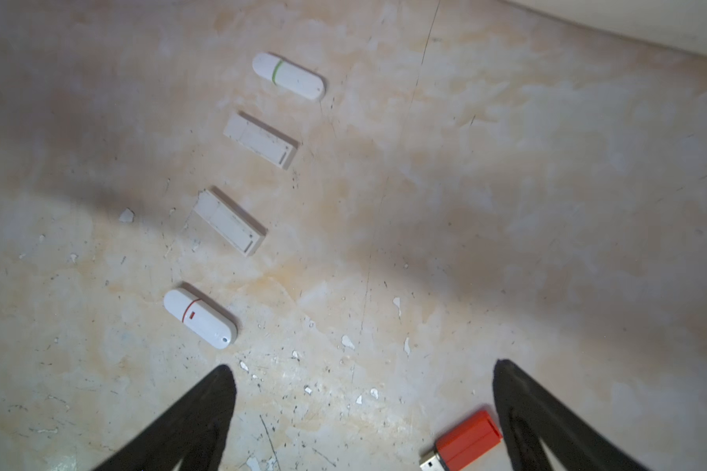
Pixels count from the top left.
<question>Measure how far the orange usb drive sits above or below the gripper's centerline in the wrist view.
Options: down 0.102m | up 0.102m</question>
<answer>down 0.102m</answer>
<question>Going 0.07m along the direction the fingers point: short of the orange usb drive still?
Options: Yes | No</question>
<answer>No</answer>
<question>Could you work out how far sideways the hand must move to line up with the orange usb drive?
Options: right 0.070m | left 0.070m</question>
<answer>right 0.070m</answer>
